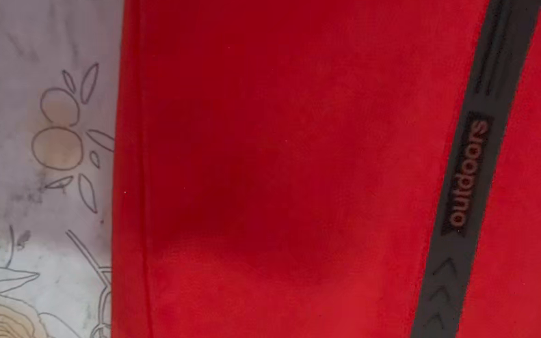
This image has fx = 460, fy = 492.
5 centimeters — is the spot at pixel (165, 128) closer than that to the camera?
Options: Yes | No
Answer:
No
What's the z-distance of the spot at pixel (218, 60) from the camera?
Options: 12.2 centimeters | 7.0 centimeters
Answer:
12.2 centimeters
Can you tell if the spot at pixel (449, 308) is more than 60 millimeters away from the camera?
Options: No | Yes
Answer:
Yes
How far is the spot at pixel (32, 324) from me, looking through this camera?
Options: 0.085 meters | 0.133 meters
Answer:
0.133 meters
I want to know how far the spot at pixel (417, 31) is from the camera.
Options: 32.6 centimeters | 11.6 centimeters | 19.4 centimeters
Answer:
11.6 centimeters
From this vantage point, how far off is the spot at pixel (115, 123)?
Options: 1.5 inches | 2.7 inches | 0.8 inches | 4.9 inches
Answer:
4.9 inches
